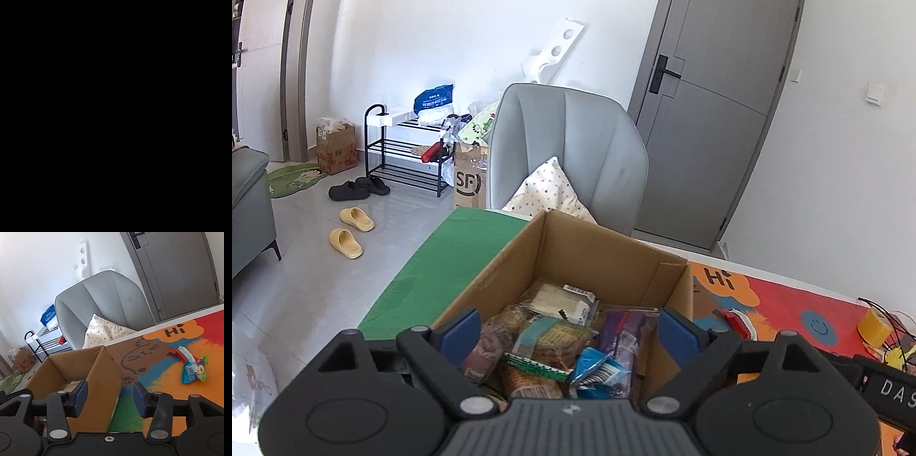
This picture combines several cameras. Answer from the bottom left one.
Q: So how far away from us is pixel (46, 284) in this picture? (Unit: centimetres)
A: 184
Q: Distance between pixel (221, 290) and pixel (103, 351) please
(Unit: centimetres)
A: 189
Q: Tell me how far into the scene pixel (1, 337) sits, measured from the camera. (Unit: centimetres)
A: 235
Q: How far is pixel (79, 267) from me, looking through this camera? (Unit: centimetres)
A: 163
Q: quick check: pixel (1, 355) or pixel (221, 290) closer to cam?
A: pixel (221, 290)
